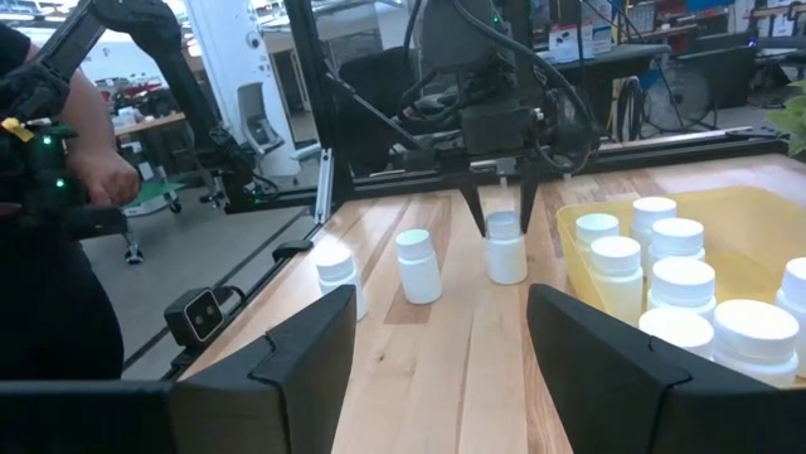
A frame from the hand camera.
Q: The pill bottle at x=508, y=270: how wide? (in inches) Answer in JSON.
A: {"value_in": 1.5}
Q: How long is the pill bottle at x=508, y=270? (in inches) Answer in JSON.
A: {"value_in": 3.0}
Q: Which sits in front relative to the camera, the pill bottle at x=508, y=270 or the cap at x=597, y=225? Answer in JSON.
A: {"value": "cap"}
